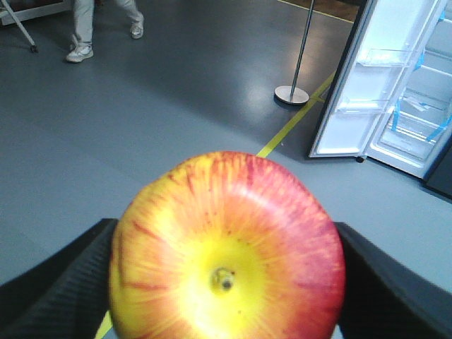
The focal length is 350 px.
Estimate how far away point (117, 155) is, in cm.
191.9
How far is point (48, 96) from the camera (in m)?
2.283
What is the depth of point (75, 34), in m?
2.622
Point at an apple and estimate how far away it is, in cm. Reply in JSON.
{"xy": [227, 251], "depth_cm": 9.8}
